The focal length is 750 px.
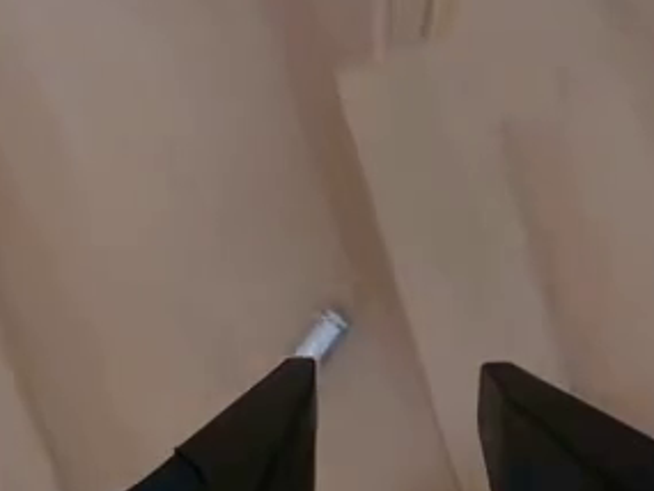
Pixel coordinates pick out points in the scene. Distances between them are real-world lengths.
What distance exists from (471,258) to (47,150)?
15.1cm

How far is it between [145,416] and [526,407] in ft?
0.67

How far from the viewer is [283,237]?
0.26 metres

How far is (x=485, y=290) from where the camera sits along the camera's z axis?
259 mm

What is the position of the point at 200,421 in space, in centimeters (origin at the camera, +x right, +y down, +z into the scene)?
(-4.5, 6.3, 26.5)

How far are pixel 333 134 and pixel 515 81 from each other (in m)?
0.06

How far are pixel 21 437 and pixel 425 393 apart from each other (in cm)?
14.7

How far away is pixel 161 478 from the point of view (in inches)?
2.69

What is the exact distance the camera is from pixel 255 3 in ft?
0.81

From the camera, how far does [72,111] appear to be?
0.25 metres

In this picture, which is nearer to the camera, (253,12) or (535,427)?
(535,427)

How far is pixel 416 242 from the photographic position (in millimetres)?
257

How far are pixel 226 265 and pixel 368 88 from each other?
7.8 centimetres

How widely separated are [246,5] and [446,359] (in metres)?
0.14

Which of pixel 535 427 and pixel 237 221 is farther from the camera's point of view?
pixel 237 221

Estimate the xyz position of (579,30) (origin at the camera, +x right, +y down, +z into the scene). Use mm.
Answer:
(84, -71, 249)

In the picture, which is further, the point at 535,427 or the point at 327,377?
the point at 327,377

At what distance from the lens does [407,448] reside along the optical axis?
0.27 metres

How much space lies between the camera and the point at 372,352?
26.2 cm

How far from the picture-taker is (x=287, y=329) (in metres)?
0.26

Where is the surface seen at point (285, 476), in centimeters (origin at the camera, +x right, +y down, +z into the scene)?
(-0.4, 2.4, 7.6)
